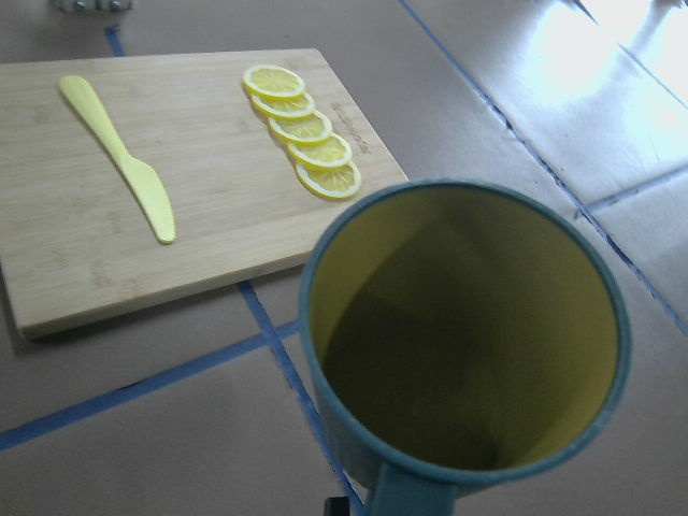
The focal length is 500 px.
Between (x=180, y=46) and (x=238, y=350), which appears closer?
(x=238, y=350)

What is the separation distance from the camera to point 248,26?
55.3 cm

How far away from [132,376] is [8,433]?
72 millimetres

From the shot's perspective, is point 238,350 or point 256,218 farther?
point 256,218

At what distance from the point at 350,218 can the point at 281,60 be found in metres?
0.45

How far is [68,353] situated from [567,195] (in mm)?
518

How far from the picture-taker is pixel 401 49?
2.071 ft

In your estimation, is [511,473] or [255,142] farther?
[255,142]

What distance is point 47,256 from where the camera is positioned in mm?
329

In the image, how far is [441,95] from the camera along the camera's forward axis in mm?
602

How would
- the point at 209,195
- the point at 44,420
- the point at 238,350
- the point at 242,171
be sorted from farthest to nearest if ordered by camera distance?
the point at 242,171 > the point at 209,195 > the point at 238,350 > the point at 44,420

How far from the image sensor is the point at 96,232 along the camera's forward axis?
34.7cm

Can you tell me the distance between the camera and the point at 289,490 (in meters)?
0.32

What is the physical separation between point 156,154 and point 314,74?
8.33 inches

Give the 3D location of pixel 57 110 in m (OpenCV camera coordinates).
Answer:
(-0.226, -0.119, 0.393)

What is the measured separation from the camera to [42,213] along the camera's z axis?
0.34m

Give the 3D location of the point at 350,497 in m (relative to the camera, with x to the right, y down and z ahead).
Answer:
(0.004, 0.158, 0.333)

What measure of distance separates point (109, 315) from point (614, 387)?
12.11 inches

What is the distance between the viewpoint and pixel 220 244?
377 mm

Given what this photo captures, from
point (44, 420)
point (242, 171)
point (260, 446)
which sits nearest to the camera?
point (44, 420)

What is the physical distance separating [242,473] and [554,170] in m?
0.48

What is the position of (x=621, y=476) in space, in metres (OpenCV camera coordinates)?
(0.237, 0.184, 0.425)

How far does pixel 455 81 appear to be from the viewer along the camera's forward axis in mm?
626
